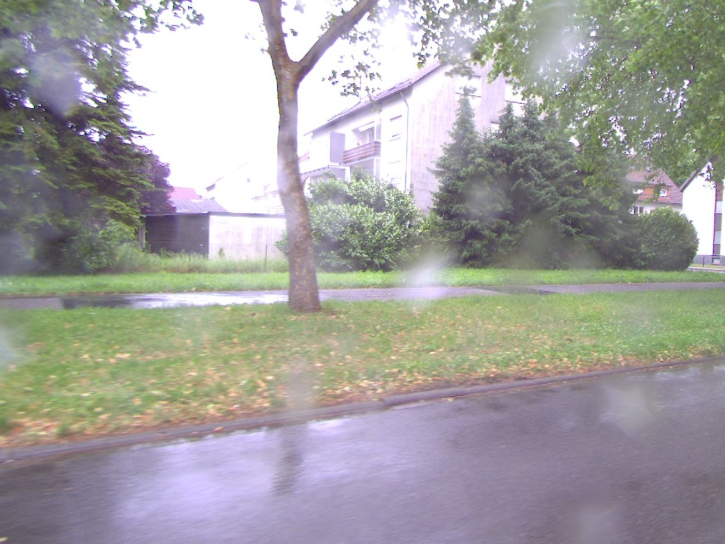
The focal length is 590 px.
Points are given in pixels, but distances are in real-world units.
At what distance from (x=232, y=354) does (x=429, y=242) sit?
80.8ft

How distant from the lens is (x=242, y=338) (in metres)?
7.72

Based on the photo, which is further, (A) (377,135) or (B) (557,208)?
(A) (377,135)

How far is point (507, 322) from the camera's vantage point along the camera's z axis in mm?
9687

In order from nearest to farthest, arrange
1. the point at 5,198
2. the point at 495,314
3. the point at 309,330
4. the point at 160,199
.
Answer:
the point at 309,330 → the point at 495,314 → the point at 5,198 → the point at 160,199

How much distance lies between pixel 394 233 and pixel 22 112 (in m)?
15.2

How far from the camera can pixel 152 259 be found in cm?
2304

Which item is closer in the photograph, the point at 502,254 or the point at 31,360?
the point at 31,360

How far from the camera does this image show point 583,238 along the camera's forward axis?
110 feet

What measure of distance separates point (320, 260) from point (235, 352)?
18916mm

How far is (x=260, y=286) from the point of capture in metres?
14.1

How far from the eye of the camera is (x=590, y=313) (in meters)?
10.8

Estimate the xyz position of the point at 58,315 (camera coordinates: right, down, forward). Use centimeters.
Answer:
(-430, 59, 861)

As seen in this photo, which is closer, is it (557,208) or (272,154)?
(272,154)

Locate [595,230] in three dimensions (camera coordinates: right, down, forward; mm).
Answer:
(13950, -2377, 34390)

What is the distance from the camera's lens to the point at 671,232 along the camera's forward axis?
35339 millimetres

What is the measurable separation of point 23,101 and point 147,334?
15.4 metres

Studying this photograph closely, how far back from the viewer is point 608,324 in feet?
31.1

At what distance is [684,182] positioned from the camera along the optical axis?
57267 millimetres

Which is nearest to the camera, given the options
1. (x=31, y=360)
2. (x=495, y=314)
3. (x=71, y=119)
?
(x=31, y=360)

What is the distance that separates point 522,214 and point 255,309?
83.6 feet

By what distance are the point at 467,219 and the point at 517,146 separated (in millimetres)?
5288

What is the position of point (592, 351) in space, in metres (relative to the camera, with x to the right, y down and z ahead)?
(3.03, 1.01, 7.63)
